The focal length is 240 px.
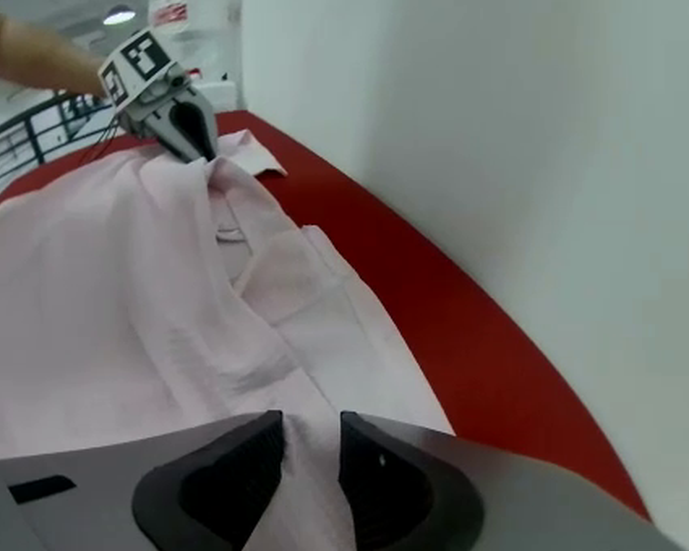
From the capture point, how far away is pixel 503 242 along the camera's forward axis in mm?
174

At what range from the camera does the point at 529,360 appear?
14.9 cm

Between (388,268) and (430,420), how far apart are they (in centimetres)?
11.6

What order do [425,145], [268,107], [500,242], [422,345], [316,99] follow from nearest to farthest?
[422,345] → [500,242] → [425,145] → [316,99] → [268,107]

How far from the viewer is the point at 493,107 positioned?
0.489ft

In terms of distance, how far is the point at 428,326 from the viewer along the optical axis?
6.32 inches

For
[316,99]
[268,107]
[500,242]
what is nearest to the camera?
[500,242]

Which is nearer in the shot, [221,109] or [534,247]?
[534,247]

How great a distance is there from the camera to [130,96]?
0.193 meters

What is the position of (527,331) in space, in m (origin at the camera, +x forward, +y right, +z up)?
(0.164, 0.140, -0.039)

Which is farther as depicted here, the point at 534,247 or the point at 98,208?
the point at 98,208

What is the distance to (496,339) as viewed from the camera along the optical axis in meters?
0.159

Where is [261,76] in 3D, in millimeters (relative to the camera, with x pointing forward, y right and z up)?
(502, -187, 501)

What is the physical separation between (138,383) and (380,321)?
0.480 feet

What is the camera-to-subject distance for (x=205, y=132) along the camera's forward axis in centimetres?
29.3

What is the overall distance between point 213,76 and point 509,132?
0.866 metres

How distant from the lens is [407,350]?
143 millimetres

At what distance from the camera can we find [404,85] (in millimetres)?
207

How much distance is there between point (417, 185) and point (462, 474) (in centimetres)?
23.1

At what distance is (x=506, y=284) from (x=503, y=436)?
11.1 centimetres

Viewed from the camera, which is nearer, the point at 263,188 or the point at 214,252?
the point at 214,252

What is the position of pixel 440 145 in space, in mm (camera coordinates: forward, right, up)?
(199, 84, 113)

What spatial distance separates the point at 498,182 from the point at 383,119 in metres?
0.143
